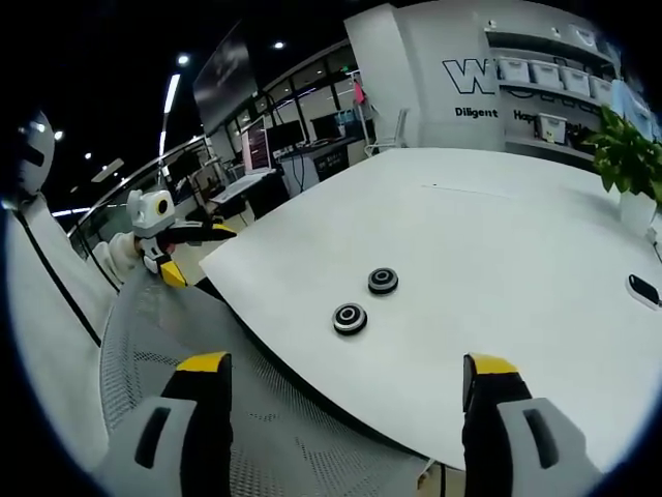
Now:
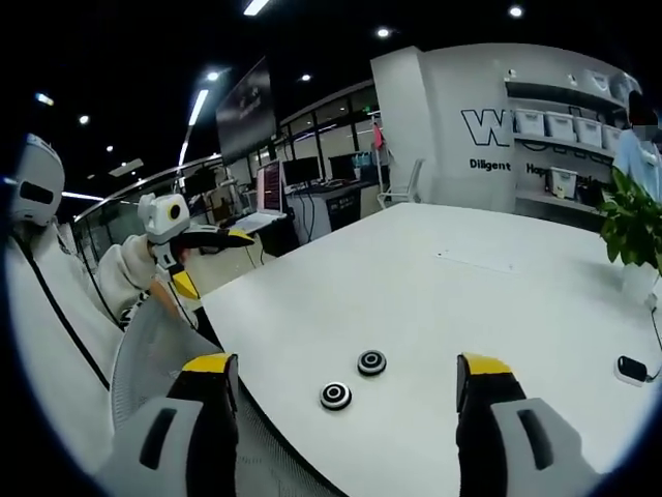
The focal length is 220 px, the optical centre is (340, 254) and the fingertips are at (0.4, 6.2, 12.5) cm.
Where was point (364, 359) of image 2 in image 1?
[375, 277]
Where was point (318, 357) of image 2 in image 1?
[324, 285]
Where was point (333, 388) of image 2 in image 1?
[347, 310]
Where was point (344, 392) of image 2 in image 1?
[359, 313]
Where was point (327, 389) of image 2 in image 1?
[340, 312]
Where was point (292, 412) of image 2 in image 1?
[304, 345]
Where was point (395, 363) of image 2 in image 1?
[406, 279]
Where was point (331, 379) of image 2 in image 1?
[343, 302]
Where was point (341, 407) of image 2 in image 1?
[356, 330]
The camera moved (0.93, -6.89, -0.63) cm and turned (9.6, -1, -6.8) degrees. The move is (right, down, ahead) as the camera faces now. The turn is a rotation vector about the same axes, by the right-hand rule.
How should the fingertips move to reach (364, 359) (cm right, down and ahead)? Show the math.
In image 1: (375, 277)
Lens distortion: too large to triangulate
Depth by eye ≈ 30.3 cm
Right of the camera ≈ 3.6 cm
Down from the camera ≈ 15.8 cm
From the fingertips = (right, down, depth) - fingertips = (3.6, 15.8, 30.3) - (0.4, 6.2, 12.5) = (3.2, 9.6, 17.8) cm
Between the fingers? no
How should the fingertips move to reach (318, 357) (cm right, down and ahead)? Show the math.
In image 1: (324, 285)
Lens distortion: too large to triangulate
Depth by eye ≈ 34.4 cm
Right of the camera ≈ -3.8 cm
Down from the camera ≈ 17.5 cm
From the fingertips = (right, down, depth) - fingertips = (-3.8, 17.5, 34.4) - (0.4, 6.2, 12.5) = (-4.2, 11.3, 21.9) cm
Between the fingers? no
